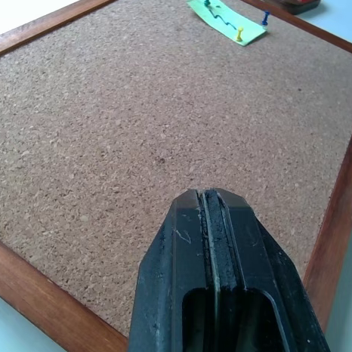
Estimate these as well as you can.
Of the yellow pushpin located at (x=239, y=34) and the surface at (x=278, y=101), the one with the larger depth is the yellow pushpin located at (x=239, y=34).
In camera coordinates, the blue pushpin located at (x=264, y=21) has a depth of 327 mm.
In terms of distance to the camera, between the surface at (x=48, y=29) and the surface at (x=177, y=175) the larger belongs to the surface at (x=48, y=29).
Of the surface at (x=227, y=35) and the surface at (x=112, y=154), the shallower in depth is the surface at (x=112, y=154).
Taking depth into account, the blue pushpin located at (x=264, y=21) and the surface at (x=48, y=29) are 225 mm apart.
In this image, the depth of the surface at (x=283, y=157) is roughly 217 mm.
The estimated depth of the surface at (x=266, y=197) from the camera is 194 mm.
